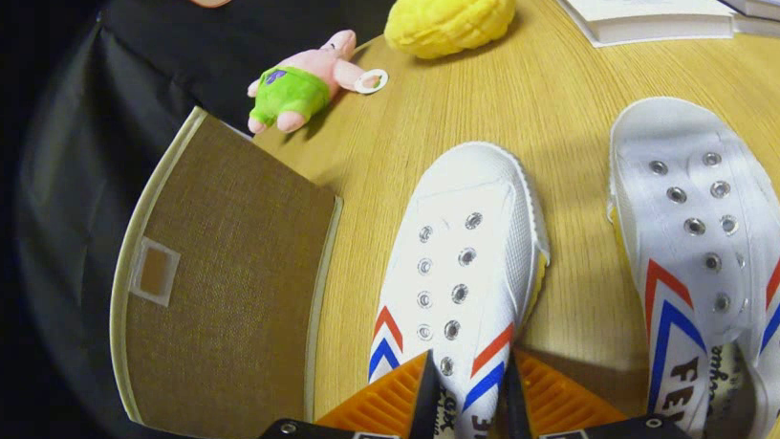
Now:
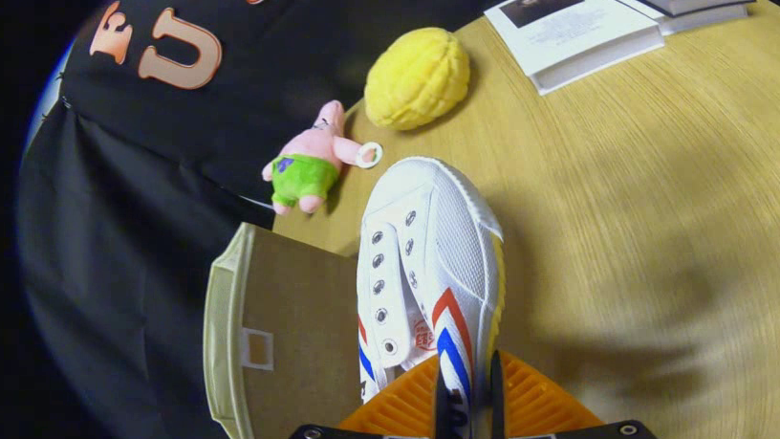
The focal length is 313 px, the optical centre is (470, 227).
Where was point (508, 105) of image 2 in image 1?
[552, 50]
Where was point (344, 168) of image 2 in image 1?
[339, 93]
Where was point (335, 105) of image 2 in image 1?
[348, 35]
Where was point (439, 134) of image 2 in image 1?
[462, 66]
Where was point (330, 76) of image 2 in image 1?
[352, 11]
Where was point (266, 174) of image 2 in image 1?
[252, 89]
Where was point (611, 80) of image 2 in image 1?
[678, 50]
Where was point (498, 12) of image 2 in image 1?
out of view
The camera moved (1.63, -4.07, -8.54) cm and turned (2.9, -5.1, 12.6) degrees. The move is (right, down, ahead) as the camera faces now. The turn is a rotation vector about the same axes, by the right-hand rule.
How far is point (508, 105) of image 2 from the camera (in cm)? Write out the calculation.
In image 1: (552, 50)
Lens distortion: too large to triangulate
Depth by eye ≈ 35.8 cm
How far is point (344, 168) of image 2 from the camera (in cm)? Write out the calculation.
In image 1: (339, 93)
Lens distortion: too large to triangulate
Depth by eye ≈ 56.4 cm
